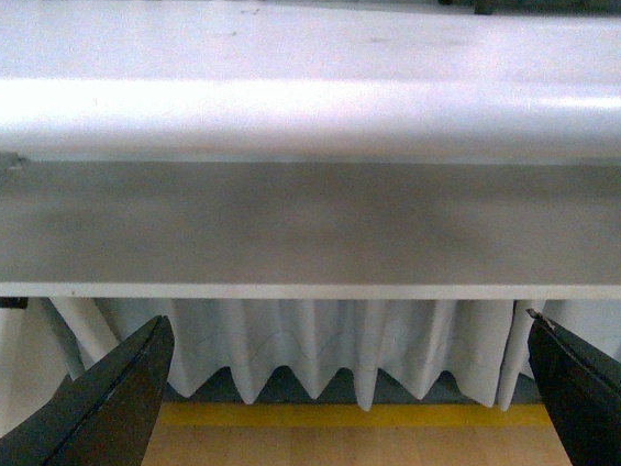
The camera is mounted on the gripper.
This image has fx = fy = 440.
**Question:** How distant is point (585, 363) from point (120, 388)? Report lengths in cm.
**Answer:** 8.4

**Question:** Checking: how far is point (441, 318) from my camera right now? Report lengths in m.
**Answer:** 0.786

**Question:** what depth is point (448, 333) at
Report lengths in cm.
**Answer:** 82.0

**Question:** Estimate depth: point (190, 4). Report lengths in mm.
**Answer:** 432

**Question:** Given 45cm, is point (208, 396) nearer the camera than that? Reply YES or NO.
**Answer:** NO

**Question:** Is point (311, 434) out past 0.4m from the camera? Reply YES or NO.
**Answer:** YES

